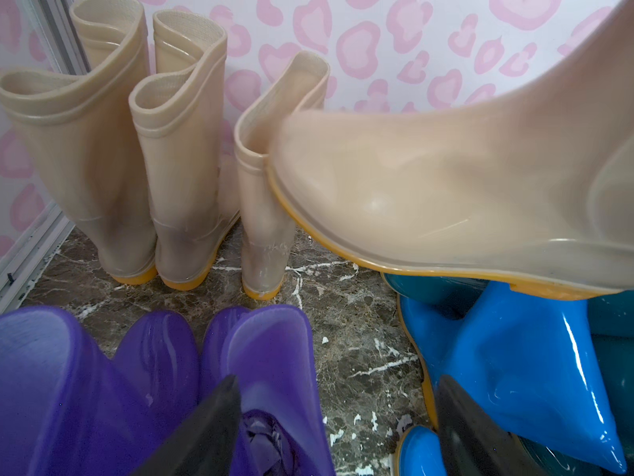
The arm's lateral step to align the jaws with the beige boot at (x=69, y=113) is one hundred sixty millimetres left.
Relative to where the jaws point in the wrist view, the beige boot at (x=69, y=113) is seventy-eight millimetres up.
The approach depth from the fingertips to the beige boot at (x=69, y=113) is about one hundred twelve millimetres.
